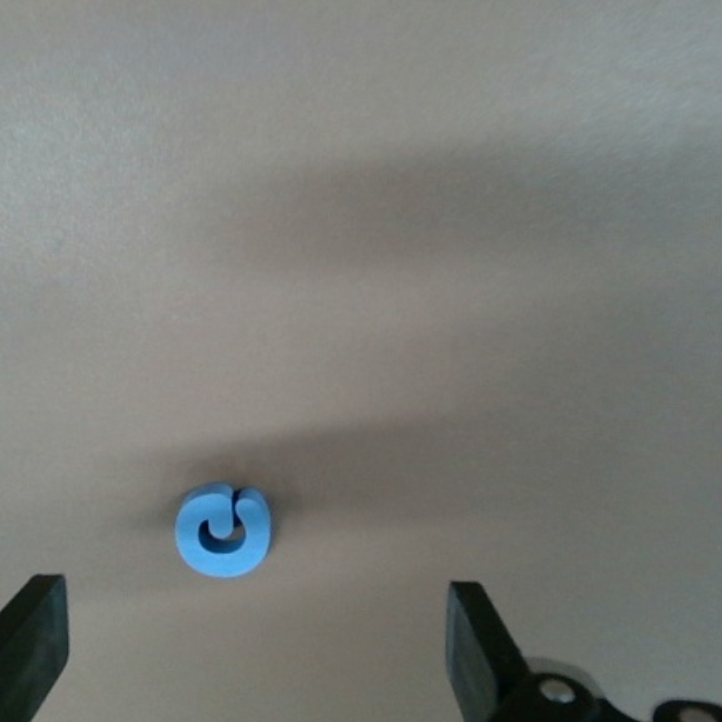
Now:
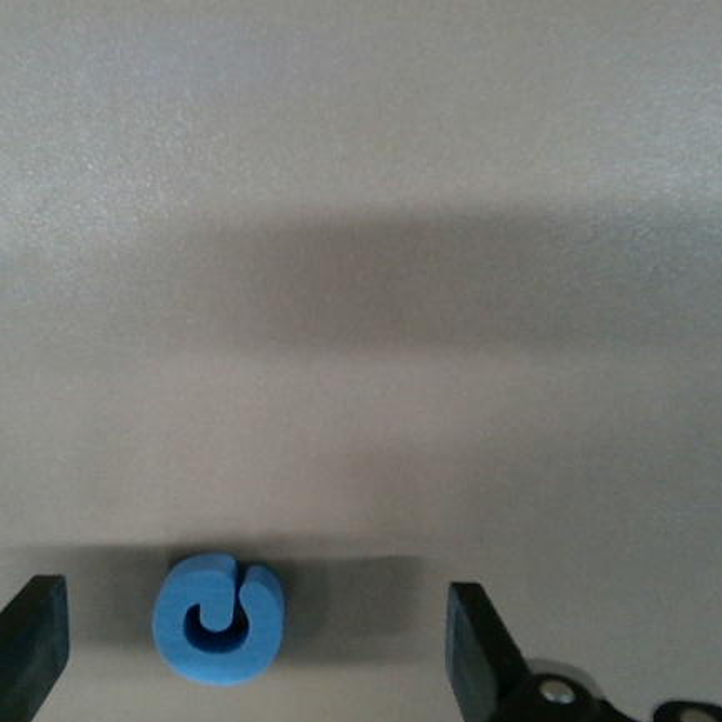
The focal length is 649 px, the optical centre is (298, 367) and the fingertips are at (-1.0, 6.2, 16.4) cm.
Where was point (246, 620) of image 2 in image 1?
[243, 527]
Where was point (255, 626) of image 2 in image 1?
[251, 531]
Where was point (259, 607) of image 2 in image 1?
[251, 517]
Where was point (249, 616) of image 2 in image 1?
[245, 524]
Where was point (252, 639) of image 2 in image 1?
[249, 540]
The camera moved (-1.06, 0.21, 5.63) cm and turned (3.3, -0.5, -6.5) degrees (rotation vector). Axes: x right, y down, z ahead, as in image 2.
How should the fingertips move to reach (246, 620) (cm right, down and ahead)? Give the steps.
Match in image 1: (243, 527)
Lens distortion: small
Corrected for the turn = (243, 527) rotated by (-3.3, 0.5, 6.5) degrees = (228, 560)
Shift in y = 560 − 620 = -60 px
Pixels from centre = 560 − 367 = 193 px
Depth = (focal length × move down − pixels from centre × move ahead) ÷ shift = (649 × 0.21 − 193 × 5.63) ÷ (-60) = (136.29 − 1086.59) ÷ (-60) = -950.3 ÷ (-60) = 15.8 cm
Right of the camera = (x − centre x) × depth ÷ focal length = (246 − 298) × 15.8 ÷ 649 = -1.3 cm
Down from the camera = (y − centre y) × depth ÷ focal length = (620 − 367) × 15.8 ÷ 649 = 6.2 cm
From the fingertips = (right, down, depth) − fingertips = (-1.3, 6.2, 15.8) − (-1.0, 6.2, 16.4) = (-0.3, 0.0, -0.6) cm
Between the fingers? yes
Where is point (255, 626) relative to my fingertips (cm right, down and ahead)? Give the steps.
Match in image 1: (251, 531)
Lens distortion: small
Corrected for the turn = (251, 531) rotated by (-3.3, 0.5, 6.5) degrees = (235, 565)
Shift in y = 565 − 626 = -61 px
Pixels from centre = 565 − 367 = 198 px
Depth = (focal length × move down − pixels from centre × move ahead) ÷ shift = (649 × 0.21 − 198 × 5.63) ÷ (-61) = (136.29 − 1114.74) ÷ (-61) = -978.45 ÷ (-61) = 16.0 cm
Right of the camera = (x − centre x) × depth ÷ focal length = (255 − 298) × 16.0 ÷ 649 = -1.1 cm
Down from the camera = (y − centre y) × depth ÷ focal length = (626 − 367) × 16.0 ÷ 649 = 6.4 cm
From the fingertips = (right, down, depth) − fingertips = (-1.1, 6.4, 16.0) − (-1.0, 6.2, 16.4) = (-0.1, 0.2, -0.4) cm
Between the fingers? yes
